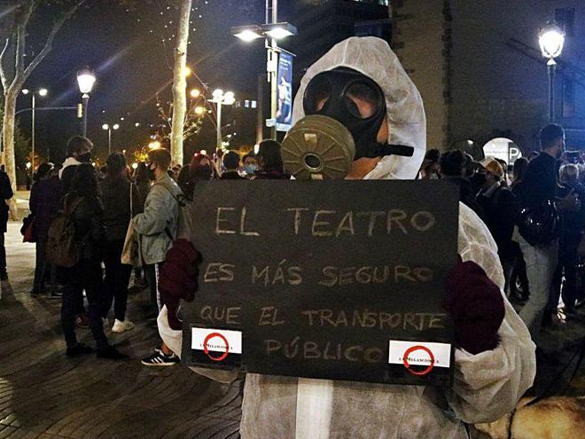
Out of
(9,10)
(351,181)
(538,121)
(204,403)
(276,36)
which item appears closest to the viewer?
(351,181)

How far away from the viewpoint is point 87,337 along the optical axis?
27.3 feet

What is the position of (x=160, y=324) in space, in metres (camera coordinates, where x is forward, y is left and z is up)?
(2.31, 0.41, -0.33)

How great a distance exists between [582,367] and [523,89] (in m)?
26.2

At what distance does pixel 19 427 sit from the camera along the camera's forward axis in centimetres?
542

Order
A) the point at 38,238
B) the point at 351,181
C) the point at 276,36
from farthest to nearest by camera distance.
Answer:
the point at 276,36 > the point at 38,238 > the point at 351,181

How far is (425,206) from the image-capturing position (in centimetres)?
195

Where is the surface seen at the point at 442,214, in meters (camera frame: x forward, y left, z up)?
(1.93, -0.39, 0.01)

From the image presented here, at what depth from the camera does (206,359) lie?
204 cm

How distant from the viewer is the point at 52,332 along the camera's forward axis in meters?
8.49

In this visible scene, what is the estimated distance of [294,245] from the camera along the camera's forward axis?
2015 millimetres

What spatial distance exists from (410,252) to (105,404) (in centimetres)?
467

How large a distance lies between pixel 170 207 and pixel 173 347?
5.53m

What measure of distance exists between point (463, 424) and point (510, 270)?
23.7 feet

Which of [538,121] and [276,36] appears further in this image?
[538,121]

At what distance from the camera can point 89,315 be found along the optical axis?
7378mm

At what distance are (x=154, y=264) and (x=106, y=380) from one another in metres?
1.61

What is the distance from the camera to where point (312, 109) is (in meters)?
2.38

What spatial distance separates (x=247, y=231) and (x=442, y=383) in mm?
651

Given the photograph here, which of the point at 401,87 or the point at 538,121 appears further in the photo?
the point at 538,121

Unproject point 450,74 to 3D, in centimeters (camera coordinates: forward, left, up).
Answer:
(3252, -688, 633)

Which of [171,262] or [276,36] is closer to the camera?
[171,262]

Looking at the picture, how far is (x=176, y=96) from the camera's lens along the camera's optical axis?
19.2 metres
